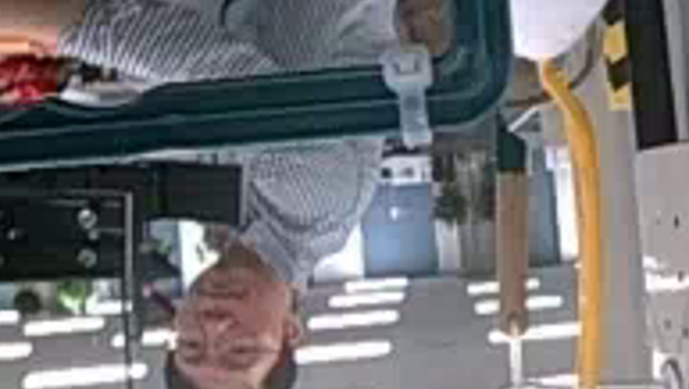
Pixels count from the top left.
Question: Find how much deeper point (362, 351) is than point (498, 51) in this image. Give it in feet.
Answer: Around 12.7ft.

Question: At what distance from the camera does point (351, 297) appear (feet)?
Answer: Around 14.3ft.

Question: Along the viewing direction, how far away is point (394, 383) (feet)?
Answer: Around 12.6ft.

